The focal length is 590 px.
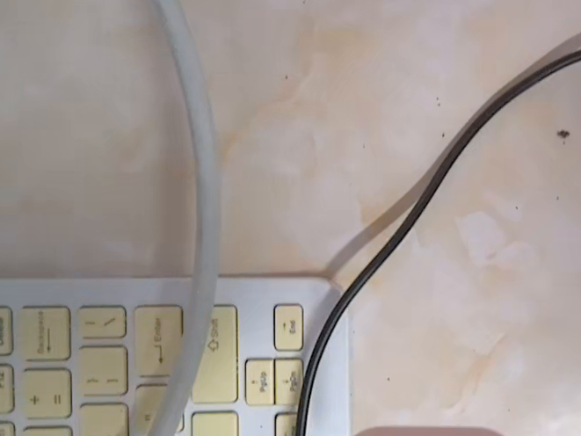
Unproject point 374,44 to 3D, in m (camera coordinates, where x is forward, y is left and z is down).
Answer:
(0.200, -0.029, -0.054)

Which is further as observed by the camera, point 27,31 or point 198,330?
point 27,31

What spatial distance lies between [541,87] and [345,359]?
0.357 ft

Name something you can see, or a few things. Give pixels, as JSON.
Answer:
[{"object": "thick white cable", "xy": [198, 130]}]

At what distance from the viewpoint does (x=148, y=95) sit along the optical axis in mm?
207

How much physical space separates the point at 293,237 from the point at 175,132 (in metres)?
0.05

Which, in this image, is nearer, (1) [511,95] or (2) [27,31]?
(1) [511,95]

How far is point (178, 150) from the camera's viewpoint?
0.20 metres

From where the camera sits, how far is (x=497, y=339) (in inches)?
7.48

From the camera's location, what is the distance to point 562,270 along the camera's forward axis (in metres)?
0.19

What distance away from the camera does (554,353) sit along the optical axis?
0.19 metres

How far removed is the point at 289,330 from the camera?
0.639 ft

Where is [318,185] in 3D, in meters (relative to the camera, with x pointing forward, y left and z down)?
(0.200, -0.011, -0.010)

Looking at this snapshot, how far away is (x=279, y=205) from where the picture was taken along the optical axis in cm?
20.1

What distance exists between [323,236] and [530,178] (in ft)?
0.24

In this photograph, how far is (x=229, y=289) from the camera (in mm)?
198

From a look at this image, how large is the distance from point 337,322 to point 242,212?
4.6 cm
